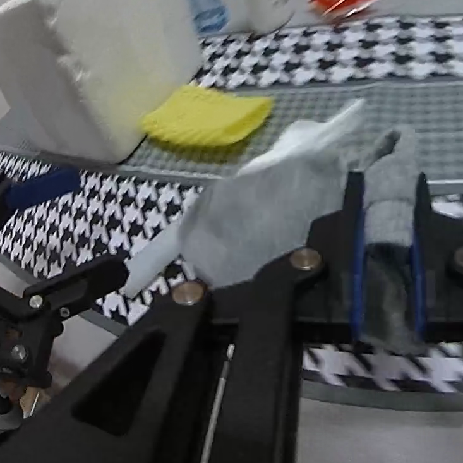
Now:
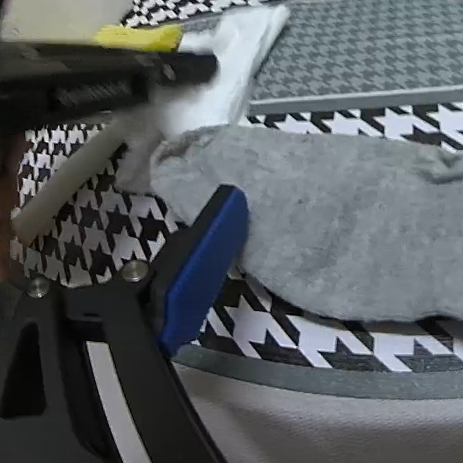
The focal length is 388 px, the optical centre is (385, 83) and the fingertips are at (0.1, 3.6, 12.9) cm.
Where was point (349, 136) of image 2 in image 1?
[453, 218]
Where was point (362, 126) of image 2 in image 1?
[462, 209]
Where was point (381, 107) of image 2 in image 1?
out of view
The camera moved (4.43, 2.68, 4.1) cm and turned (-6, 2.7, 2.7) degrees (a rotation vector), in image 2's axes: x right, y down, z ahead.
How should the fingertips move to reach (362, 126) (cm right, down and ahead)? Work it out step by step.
Match in image 1: (462, 209)
Lens distortion: small
With the camera's turn undone = (462, 209) rotated by (6, -2.7, -2.7) degrees = (446, 161)
Parallax in x = 446 - 362 = 84 px
Pixels from centre = 446 - 385 = 61 px
Depth = (focal length · move right - pixels from centre · move ahead) / parallax = (388 · 4.43 - 61 · 4.1) / 84 = (1718.84 - 250.1) / 84 = 1468.74 / 84 = 17.5 cm
Right of the camera = (x - centre x) · depth / focal length = (362 - 385) · 17.5 / 388 = -1.0 cm
Down from the camera = (y - centre y) · depth / focal length = (126 - 83) · 17.5 / 388 = 1.9 cm
From the fingertips = (right, down, depth) - fingertips = (-1.0, 1.9, 17.5) - (0.1, 3.6, 12.9) = (-1.1, -1.7, 4.6) cm
Between the fingers? no
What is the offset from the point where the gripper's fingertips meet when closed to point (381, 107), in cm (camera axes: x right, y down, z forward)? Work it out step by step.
Match in image 1: out of view, so can't triangulate
Estimated depth ≈ 17.7 cm
Right of the camera = (x - centre x) · depth / focal length = (381 - 385) · 17.7 / 388 = -0.2 cm
Down from the camera = (y - centre y) · depth / focal length = (107 - 83) · 17.7 / 388 = 1.1 cm
From the fingertips = (right, down, depth) - fingertips = (-0.2, 1.1, 17.7) - (0.1, 3.6, 12.9) = (-0.3, -2.5, 4.8) cm
Between the fingers? no
